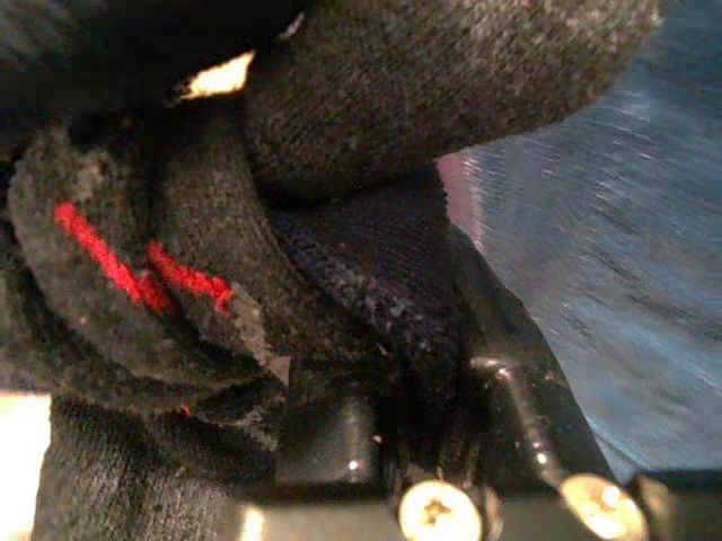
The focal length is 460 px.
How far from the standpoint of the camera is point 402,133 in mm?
51

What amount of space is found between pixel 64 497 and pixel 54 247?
61 millimetres

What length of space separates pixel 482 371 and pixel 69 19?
63 mm

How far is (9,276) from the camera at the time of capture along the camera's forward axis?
0.05m

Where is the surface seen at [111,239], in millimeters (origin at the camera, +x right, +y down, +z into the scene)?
(-28, -3, 50)

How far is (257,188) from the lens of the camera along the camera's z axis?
0.05 metres

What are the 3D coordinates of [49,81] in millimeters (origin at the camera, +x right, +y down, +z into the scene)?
(-37, -22, 54)

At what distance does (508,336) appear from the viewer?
6.2 cm

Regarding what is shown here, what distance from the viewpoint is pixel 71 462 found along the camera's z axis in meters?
0.09

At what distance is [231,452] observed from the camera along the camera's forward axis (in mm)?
91

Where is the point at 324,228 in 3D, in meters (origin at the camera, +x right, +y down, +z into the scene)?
(-0.004, -0.004, 0.053)

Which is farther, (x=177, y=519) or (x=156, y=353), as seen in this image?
(x=177, y=519)

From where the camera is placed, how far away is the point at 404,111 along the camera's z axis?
0.164 ft

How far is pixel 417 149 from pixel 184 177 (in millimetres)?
27

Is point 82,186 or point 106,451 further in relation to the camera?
point 106,451

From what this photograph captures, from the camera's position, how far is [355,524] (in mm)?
53

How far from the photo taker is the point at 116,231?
0.05m

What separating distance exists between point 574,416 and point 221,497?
65 mm

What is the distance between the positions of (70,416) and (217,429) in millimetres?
27

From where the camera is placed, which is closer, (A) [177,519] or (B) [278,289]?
(B) [278,289]

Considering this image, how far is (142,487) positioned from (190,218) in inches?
2.54
